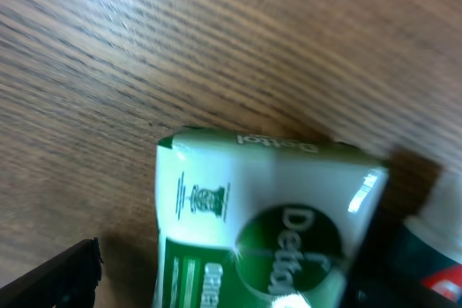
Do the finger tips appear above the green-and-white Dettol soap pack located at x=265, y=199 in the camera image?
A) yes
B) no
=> B
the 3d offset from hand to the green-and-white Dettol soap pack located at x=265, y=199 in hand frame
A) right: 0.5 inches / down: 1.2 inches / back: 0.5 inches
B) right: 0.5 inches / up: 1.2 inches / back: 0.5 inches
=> B
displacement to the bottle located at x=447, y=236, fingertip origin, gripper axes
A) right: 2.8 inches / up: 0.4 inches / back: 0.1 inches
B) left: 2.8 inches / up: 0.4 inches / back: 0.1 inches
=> A
